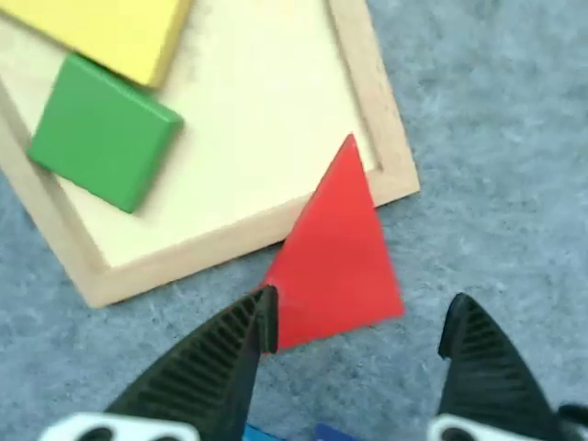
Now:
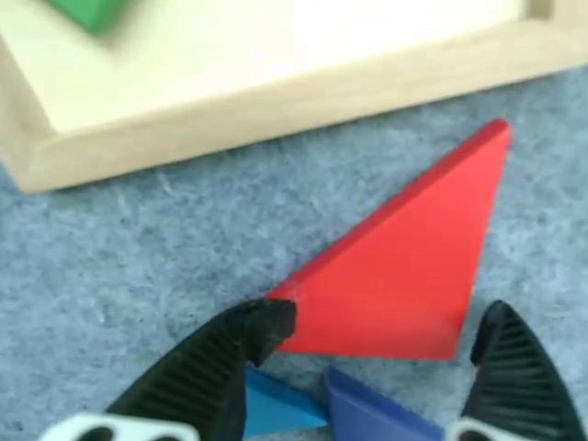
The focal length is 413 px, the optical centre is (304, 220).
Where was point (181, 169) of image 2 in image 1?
[187, 281]
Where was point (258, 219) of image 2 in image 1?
hidden
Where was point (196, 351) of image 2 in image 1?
on the gripper
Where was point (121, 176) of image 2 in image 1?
[151, 290]
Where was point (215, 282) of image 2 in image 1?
hidden
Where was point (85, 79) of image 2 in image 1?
[127, 235]
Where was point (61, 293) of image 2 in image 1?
[116, 378]
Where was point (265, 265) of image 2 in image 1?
hidden
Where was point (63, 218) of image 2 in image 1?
[116, 322]
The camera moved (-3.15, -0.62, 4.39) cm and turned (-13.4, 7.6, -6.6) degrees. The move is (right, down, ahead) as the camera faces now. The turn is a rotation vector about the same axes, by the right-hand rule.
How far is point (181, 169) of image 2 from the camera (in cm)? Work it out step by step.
In image 1: (187, 281)
Lens distortion: small
Corrected for the turn = (187, 281) rotated by (13.4, -7.6, 6.6) degrees = (125, 167)
Disparity in x = 125 - 181 = -56 px
Pixels from centre = 125 - 304 = -179 px
Depth = (focal length * move right - pixels from centre * move ahead) / disparity = (413 * (-3.15) - (-179) * 4.39) / (-56) = (-1300.95 - (-785.81)) / (-56) = -515.14 / (-56) = 9.2 cm
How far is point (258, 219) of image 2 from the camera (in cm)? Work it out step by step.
In image 1: hidden, so can't triangulate
Depth by eye ~ 10.2 cm
